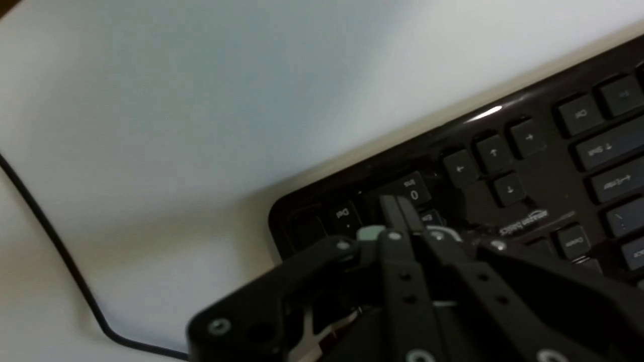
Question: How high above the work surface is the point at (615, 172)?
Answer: 0.7 in

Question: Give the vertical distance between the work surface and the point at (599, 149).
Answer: 0.7 in

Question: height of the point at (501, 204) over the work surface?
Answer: 0.7 in

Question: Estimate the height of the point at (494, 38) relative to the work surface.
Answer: 0.0 in

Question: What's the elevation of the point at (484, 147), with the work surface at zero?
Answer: 0.6 in

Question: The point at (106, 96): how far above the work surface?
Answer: 0.0 in

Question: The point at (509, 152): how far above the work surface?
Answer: 0.6 in

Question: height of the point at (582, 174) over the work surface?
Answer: 0.6 in

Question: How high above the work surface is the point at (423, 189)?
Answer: 0.6 in

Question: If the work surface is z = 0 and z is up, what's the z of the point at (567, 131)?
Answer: 0.6 in

